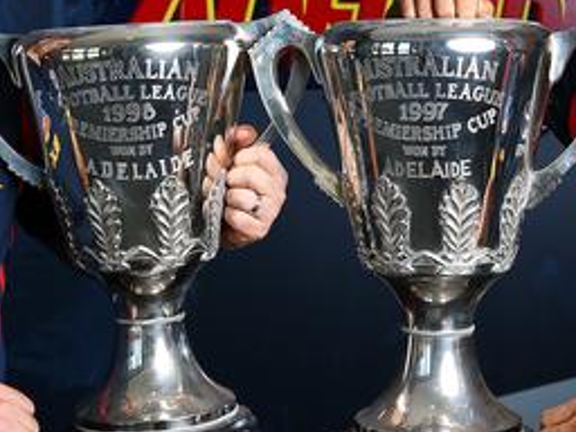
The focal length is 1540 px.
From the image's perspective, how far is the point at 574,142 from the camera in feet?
5.89

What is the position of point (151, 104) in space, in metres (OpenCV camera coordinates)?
(-0.16, -0.13, 1.77)

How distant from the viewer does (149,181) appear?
180 centimetres

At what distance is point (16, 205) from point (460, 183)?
602mm

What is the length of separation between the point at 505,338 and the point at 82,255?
2.26 m

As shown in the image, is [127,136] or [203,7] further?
[203,7]

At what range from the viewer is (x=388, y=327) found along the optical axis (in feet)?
12.0

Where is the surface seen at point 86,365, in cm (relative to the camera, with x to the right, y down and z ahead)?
(-39, 29, 298)

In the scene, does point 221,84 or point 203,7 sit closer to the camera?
point 221,84

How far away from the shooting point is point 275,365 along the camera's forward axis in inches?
133

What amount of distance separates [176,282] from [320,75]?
309 millimetres

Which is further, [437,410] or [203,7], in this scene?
[203,7]

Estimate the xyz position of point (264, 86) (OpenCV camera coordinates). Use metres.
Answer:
(-0.03, -0.15, 1.78)

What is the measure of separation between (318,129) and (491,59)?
70.8 inches

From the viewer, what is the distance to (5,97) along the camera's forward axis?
2.01 meters

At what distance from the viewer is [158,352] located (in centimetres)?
187

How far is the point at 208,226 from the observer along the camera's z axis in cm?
186

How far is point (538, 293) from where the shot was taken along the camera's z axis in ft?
13.3

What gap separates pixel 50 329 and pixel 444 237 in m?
1.35

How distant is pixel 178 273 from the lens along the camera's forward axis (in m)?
1.86

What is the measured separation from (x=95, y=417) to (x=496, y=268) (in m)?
0.51
